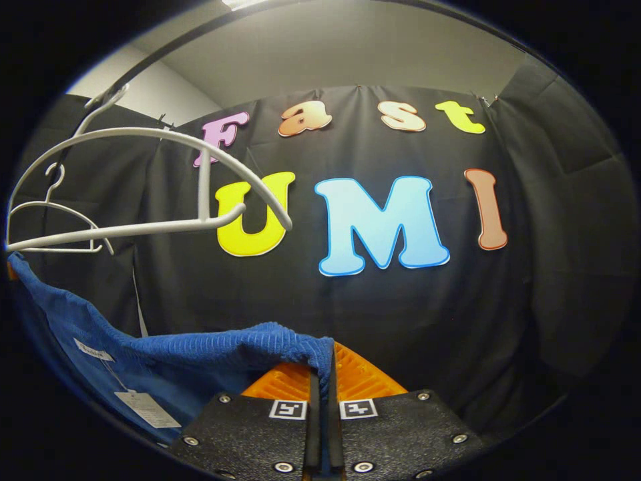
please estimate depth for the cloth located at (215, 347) ~108 millimeters.
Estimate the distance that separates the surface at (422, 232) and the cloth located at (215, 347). ~552 millimeters.
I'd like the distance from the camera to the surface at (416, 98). ~672 millimeters.
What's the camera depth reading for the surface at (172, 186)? ~748 millimeters.
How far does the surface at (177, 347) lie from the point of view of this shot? ~106 millimeters.
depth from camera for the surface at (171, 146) ~799 millimeters.
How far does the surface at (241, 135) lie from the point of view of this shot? ~765 millimeters.
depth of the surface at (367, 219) ~562 millimeters.
